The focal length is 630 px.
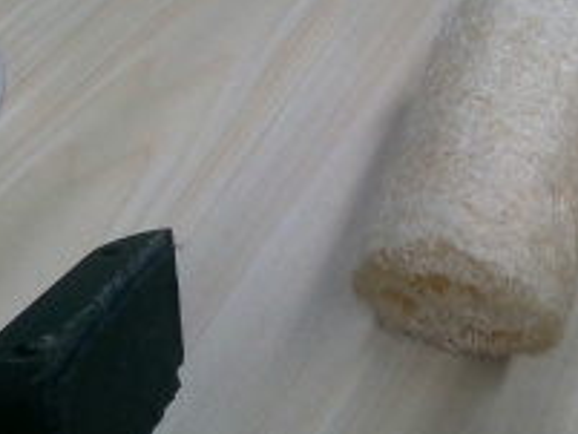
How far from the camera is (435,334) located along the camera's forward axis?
0.474 feet

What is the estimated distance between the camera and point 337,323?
158 mm

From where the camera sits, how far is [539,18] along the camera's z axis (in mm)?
136

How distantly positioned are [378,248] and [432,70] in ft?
0.163

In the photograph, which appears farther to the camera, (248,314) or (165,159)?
(165,159)

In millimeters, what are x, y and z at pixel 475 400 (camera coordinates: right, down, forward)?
(45, 44, 144)

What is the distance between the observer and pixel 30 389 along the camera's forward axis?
0.215 feet

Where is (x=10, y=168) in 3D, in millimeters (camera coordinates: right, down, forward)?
(-81, -14, 196)

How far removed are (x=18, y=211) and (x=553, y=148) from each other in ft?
0.478

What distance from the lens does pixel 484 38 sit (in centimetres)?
13.8

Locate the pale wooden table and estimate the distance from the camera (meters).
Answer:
(191,64), 0.209 meters

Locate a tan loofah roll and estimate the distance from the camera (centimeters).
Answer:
[498, 168], 11.9 centimeters

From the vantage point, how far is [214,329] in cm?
16.2

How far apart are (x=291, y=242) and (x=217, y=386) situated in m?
0.042

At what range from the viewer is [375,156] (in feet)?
0.599

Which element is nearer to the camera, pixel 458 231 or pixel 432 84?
pixel 458 231

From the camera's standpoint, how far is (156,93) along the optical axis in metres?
0.204

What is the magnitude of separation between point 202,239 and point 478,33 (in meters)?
0.090

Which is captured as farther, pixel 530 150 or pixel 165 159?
pixel 165 159
